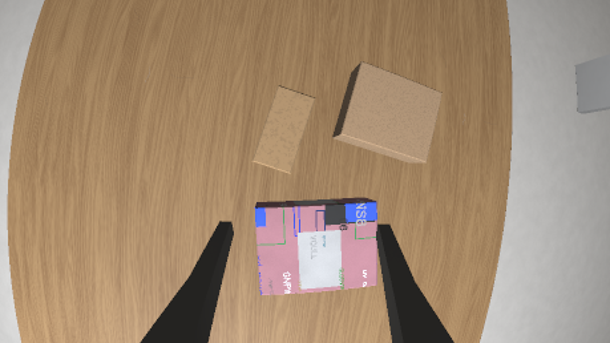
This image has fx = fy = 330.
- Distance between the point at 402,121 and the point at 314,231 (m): 0.116
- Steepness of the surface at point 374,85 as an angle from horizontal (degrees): 0
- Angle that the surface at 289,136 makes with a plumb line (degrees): 90
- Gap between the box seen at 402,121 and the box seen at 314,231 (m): 0.043
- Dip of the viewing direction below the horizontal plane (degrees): 84
